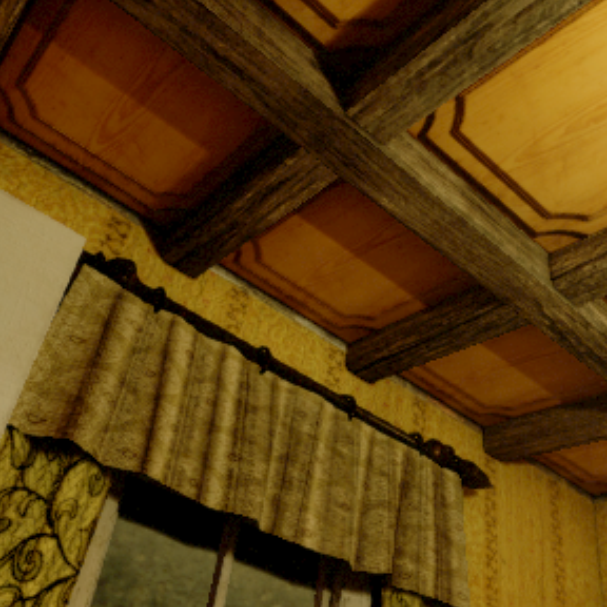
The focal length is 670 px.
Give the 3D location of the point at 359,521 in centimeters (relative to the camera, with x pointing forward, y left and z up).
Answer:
(219, -18, -71)

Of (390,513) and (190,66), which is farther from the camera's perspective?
(390,513)

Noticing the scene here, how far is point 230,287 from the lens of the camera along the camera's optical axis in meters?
2.38

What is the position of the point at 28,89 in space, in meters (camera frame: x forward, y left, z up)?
(1.85, 0.77, 0.60)

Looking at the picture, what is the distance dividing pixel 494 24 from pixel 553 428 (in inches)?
74.3

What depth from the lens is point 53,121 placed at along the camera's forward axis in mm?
1932

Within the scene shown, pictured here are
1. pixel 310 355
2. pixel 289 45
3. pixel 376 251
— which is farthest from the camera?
pixel 310 355

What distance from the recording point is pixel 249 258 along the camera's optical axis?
91.5 inches

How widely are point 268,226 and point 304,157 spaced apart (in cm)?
31

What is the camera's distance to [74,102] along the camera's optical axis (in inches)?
73.3

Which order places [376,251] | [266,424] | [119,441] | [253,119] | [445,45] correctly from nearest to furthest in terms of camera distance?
[445,45], [119,441], [253,119], [266,424], [376,251]

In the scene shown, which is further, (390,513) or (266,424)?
(390,513)

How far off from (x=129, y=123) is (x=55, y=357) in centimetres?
70

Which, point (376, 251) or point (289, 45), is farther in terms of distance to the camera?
point (376, 251)

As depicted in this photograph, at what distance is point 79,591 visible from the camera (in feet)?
5.43

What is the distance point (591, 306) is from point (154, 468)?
1.42 meters

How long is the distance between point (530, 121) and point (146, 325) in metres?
1.15

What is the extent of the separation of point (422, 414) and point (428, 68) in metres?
1.67

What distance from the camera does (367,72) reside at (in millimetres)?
1614

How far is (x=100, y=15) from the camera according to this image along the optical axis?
1.63 metres

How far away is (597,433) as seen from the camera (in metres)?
2.74

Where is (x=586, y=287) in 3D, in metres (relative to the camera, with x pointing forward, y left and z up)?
(2.02, -0.83, 0.05)

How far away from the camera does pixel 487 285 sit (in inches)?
81.2
